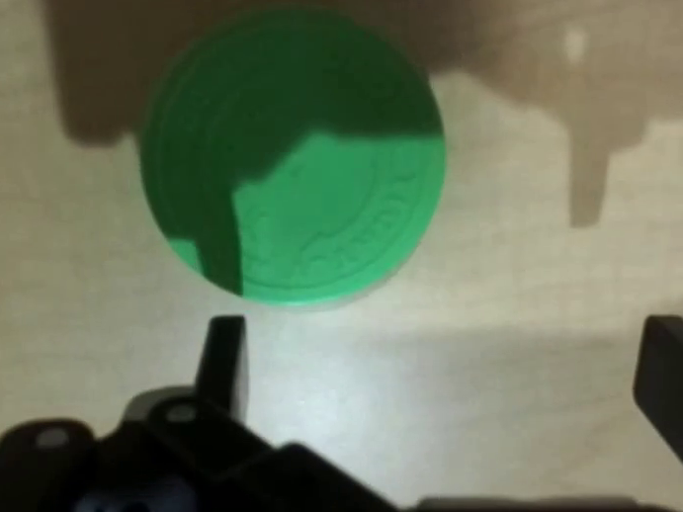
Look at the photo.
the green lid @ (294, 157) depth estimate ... 0.166 m
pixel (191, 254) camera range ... 0.174 m
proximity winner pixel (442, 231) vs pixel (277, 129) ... Pixel (277, 129)
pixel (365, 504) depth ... 0.087 m
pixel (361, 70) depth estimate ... 0.160 m
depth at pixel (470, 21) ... 0.180 m
